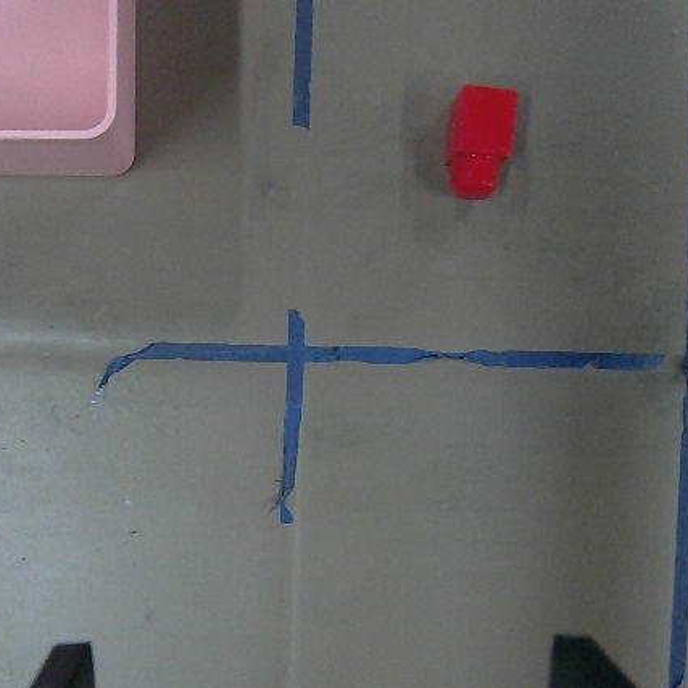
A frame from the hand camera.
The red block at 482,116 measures 4 centimeters across.
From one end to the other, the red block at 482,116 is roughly 6 centimeters.
